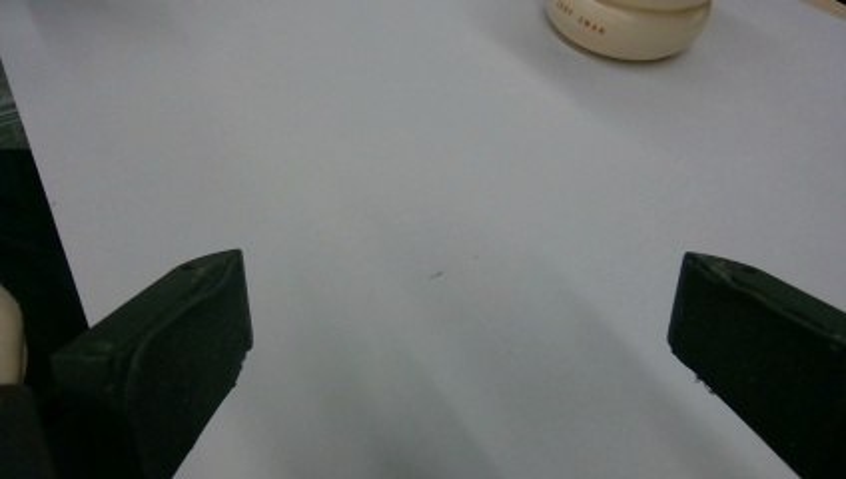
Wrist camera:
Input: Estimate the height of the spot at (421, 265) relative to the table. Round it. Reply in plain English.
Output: It's 0 cm up.
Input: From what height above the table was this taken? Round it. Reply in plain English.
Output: It's 16 cm up.
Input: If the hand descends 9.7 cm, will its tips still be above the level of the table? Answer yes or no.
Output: No
